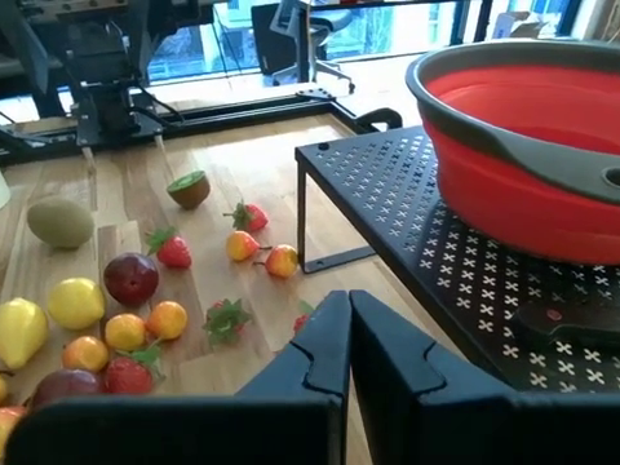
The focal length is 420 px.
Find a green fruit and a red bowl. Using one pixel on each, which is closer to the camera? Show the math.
Green fruit: pixel (61, 220), depth ≈ 44.1 cm
Red bowl: pixel (599, 111), depth ≈ 29.7 cm
Comparison: 29.7 < 44.1
Answer: red bowl
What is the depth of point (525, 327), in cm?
18.4
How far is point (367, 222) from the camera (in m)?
0.264
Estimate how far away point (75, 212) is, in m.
0.451
